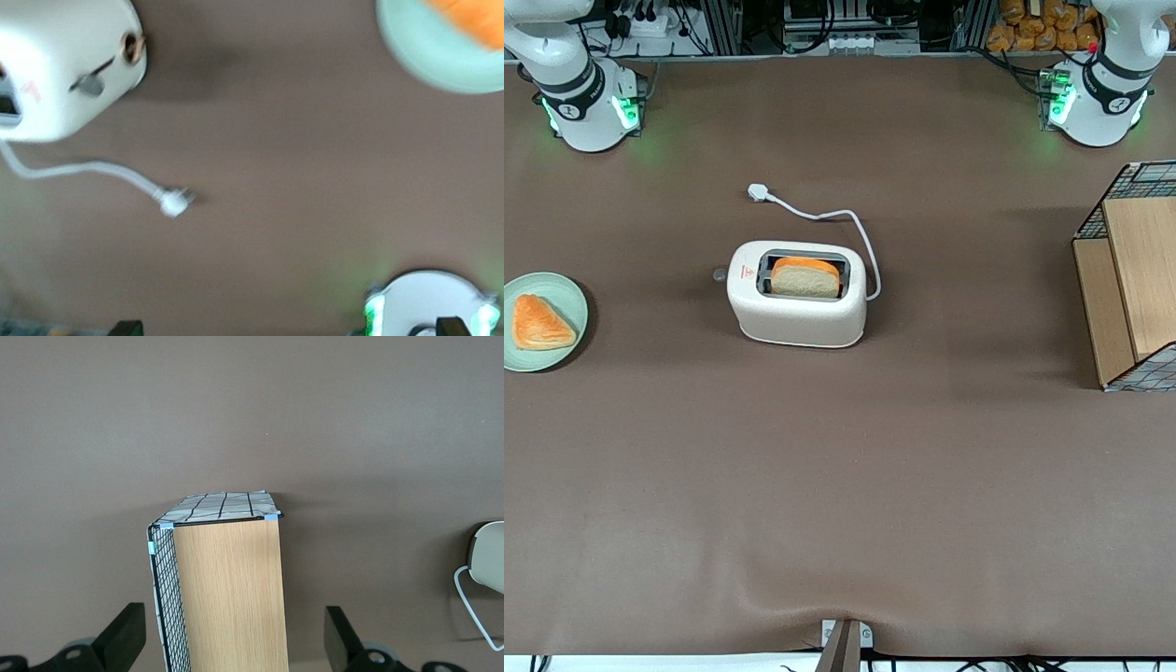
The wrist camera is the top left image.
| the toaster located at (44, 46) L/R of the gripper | Left |
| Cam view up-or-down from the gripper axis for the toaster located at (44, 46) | Up |
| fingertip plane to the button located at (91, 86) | 329 mm |
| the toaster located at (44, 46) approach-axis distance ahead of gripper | 309 mm |
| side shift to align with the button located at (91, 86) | Left: 218 mm |
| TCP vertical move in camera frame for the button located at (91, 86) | Up |
